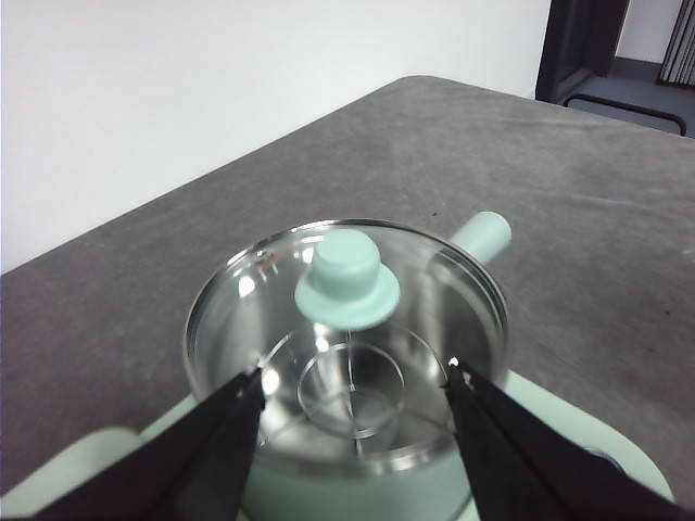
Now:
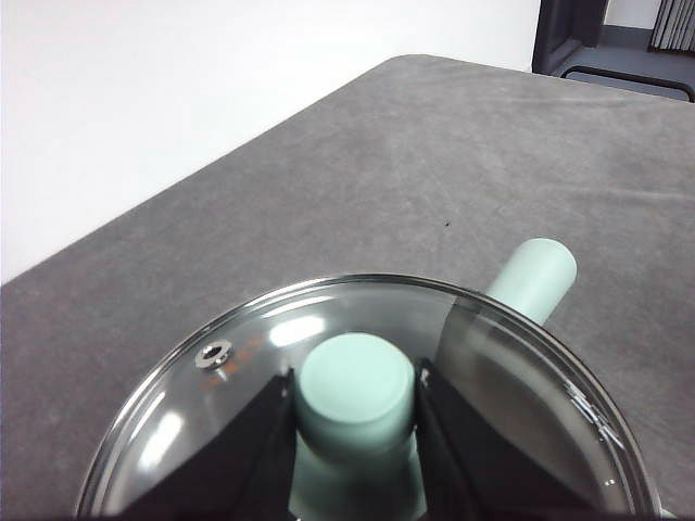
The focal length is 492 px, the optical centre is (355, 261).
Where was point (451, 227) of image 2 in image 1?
[437, 216]
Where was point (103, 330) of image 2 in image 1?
[157, 275]
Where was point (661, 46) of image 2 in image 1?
[670, 79]
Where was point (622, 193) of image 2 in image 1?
[581, 199]
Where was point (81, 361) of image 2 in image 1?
[140, 295]
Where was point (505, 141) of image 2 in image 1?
[491, 152]
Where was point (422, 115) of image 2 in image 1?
[424, 127]
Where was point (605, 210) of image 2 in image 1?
[564, 210]
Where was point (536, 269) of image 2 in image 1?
[480, 229]
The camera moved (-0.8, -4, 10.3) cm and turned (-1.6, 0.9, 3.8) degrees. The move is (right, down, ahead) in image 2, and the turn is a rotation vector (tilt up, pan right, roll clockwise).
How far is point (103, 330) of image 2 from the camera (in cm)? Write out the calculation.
Match in image 1: (157, 275)
Lens distortion: small
Without the rotation = (157, 275) rotated by (1.6, -0.9, -3.8) degrees = (149, 275)
Shift in y = 275 - 330 = -55 px
Pixels from centre = 275 - 261 = 14 px
Depth = (focal length * move down - pixels from centre * move ahead) / shift = (492 * (-4) - 14 * 10.3) / (-55) = (-1968 - 144.2) / (-55) = -2112.2 / (-55) = 38.4 cm
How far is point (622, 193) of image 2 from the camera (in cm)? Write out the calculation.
Match in image 1: (581, 199)
Lens distortion: small
Without the rotation = (581, 199) rotated by (1.6, -0.9, -3.8) degrees = (568, 171)
Shift in x = 568 - 622 = -54 px
Pixels from centre = 568 - 355 = 213 px
Depth = (focal length * move right - pixels from centre * move ahead) / shift = (492 * (-0.8) - 213 * 10.3) / (-54) = (-393.6 - 2193.9) / (-54) = -2587.5 / (-54) = 47.9 cm
